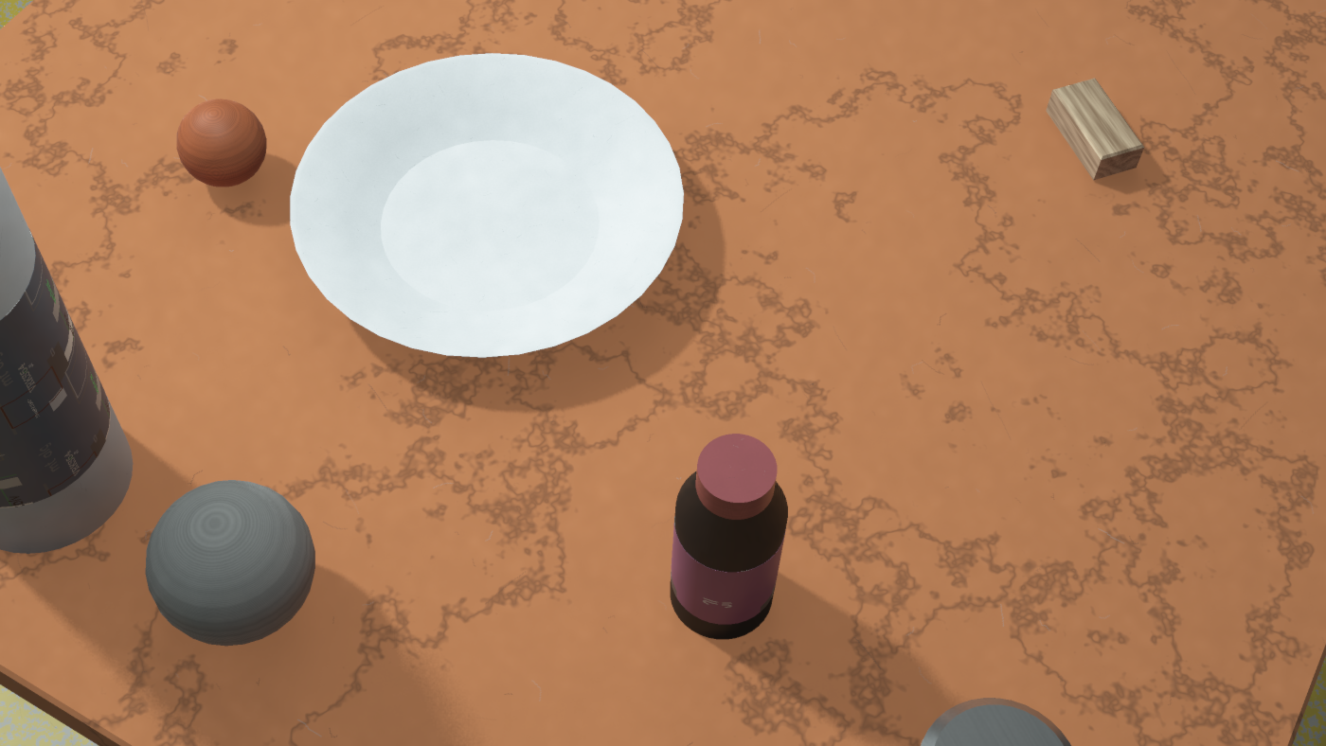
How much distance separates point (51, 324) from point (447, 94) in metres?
0.275

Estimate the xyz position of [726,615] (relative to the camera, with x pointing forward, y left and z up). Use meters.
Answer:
(0.674, -0.026, -0.099)

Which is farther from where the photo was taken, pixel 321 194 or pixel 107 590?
pixel 321 194

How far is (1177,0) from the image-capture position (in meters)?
0.914

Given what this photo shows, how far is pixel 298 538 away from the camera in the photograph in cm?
66.0

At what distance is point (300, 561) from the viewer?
0.657 meters

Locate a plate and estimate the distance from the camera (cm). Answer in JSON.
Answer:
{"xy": [486, 204], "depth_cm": 81.5}

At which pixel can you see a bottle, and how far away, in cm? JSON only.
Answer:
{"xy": [727, 539], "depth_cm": 62.8}

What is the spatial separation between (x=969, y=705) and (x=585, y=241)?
344 mm

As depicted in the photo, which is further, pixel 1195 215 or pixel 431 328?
pixel 1195 215

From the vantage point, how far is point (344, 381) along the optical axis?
2.492 feet

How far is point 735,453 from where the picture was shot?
0.622m

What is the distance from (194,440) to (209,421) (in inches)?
0.45

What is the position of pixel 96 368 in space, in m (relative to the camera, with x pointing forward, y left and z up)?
(0.760, 0.260, 0.002)

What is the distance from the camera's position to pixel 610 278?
2.561 feet

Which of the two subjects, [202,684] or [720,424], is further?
[720,424]

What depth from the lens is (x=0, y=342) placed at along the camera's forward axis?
1.961ft

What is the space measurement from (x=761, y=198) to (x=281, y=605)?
320mm

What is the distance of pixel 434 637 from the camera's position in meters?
0.690
